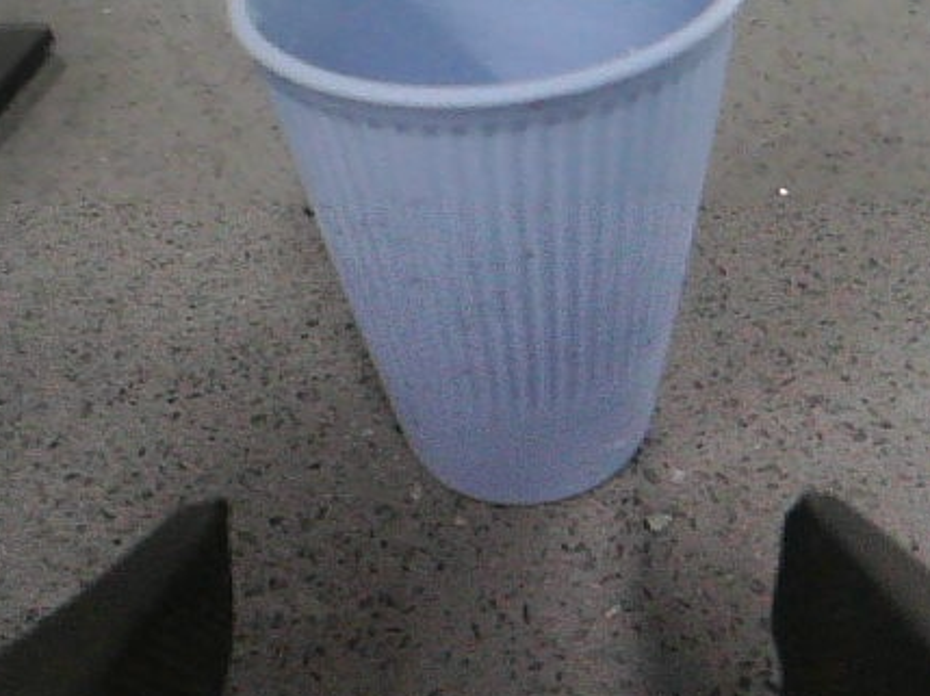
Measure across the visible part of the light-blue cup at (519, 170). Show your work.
True size ≈ 7.0 cm
Endpoints: (330, 251), (723, 85)
Apparent size = √((723 - 330)² + (251 - 85)²) = 427 px
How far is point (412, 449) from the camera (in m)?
0.230
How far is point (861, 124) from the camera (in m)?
0.319
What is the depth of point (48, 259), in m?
0.298
